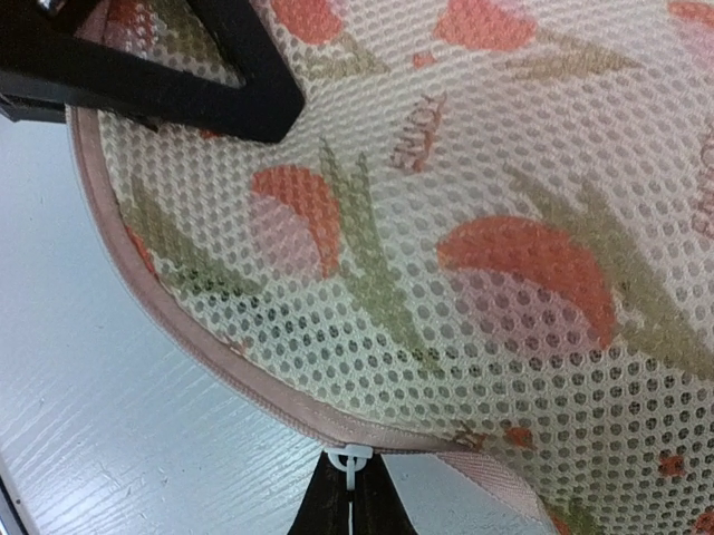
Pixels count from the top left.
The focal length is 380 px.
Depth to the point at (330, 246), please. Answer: About 82 mm from the camera.
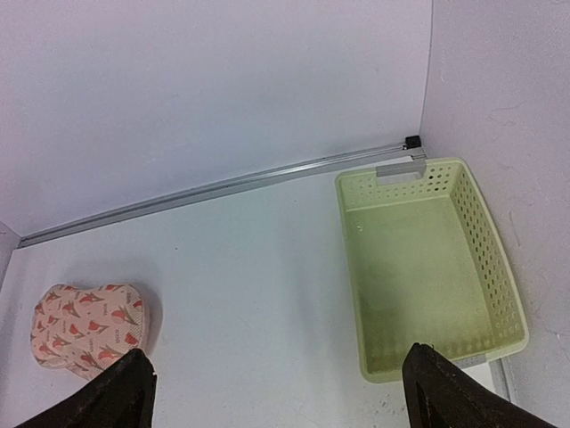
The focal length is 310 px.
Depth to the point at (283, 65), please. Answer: About 435 mm from the camera.
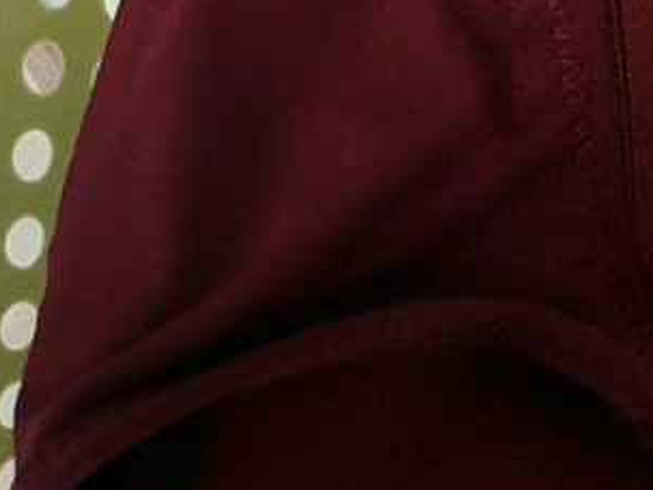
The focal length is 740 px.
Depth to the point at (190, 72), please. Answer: About 74 mm from the camera.
